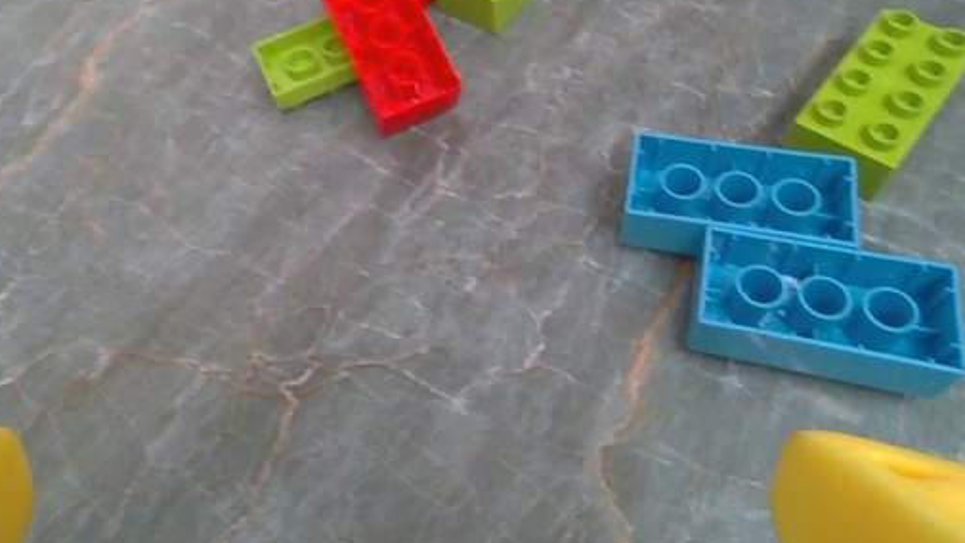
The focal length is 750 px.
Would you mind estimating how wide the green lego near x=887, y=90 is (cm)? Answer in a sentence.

The width of the green lego near x=887, y=90 is 3.3 cm.

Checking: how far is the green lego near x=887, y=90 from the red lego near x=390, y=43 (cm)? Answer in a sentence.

The distance from the green lego near x=887, y=90 to the red lego near x=390, y=43 is 16.8 cm.

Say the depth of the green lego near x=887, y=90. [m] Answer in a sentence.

Along the camera's viewing axis, the green lego near x=887, y=90 is 0.242 m out.

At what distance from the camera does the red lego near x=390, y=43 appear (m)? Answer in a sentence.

The camera is separated from the red lego near x=390, y=43 by 0.283 m.

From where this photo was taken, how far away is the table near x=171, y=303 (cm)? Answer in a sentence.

From where the picture was taken, the table near x=171, y=303 is about 26.0 cm away.

